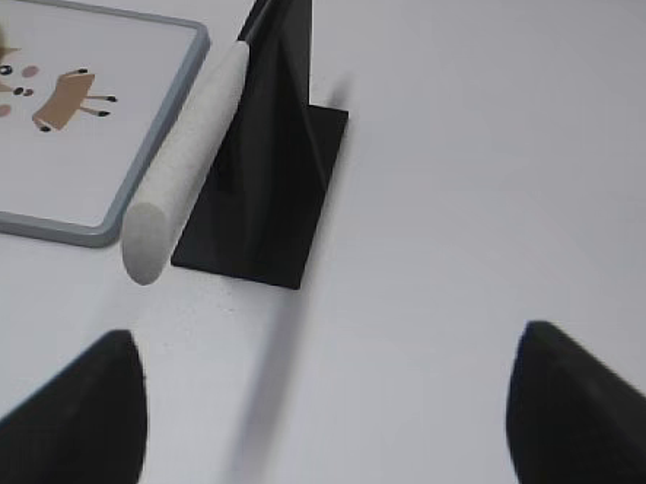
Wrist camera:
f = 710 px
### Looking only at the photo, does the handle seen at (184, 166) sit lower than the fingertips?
no

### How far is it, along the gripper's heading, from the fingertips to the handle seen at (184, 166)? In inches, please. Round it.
6 inches

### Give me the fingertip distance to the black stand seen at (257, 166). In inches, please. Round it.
11 inches

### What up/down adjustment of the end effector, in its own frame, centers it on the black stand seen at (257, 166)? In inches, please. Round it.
2 inches down

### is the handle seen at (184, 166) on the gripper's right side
no

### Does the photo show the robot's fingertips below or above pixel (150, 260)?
below

